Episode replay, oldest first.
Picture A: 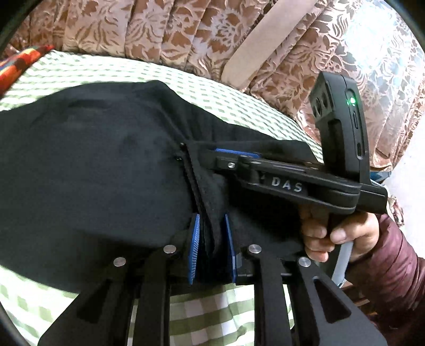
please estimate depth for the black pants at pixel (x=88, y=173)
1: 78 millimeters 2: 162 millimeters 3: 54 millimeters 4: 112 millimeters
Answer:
4: 112 millimeters
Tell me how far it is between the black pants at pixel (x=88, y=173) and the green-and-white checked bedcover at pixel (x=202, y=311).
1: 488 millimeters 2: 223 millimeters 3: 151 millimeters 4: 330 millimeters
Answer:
3: 151 millimeters
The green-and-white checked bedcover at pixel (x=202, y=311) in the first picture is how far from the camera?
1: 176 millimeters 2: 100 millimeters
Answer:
2: 100 millimeters
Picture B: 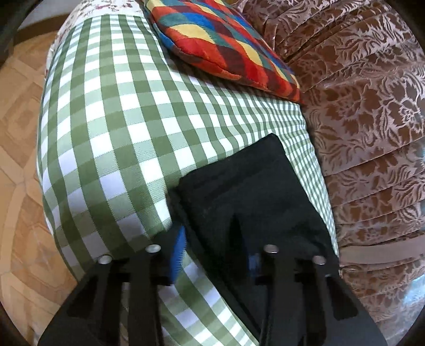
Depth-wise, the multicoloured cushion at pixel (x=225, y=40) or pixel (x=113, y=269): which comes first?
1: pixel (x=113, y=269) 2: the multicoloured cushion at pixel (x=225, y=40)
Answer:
1: pixel (x=113, y=269)
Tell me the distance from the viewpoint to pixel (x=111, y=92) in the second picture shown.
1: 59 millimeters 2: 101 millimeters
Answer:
2: 101 millimeters
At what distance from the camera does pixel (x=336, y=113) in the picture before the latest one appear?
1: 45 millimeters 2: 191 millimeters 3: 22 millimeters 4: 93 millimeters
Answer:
4: 93 millimeters
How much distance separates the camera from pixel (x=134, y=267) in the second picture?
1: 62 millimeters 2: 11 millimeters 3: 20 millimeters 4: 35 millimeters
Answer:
1: 62 millimeters
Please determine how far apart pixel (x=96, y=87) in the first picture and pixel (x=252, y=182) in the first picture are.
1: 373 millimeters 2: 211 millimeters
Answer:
2: 211 millimeters
